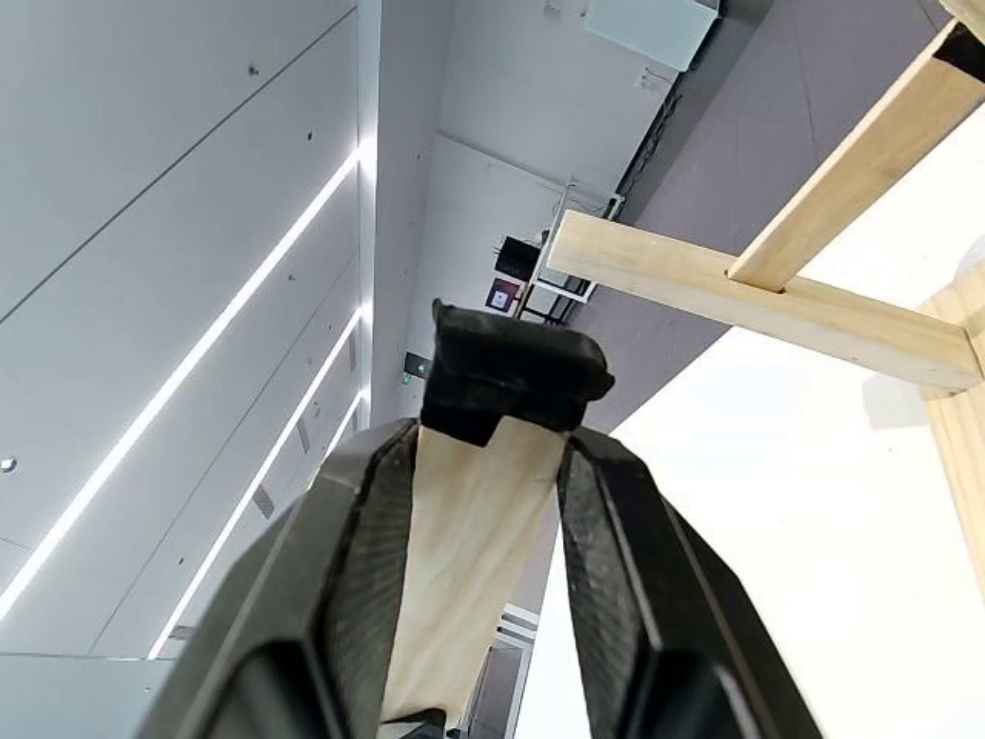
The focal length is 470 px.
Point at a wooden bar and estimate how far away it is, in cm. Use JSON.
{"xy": [931, 96], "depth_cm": 15.8}
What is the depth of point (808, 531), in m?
0.307
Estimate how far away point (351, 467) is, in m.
0.075
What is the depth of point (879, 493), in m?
0.269
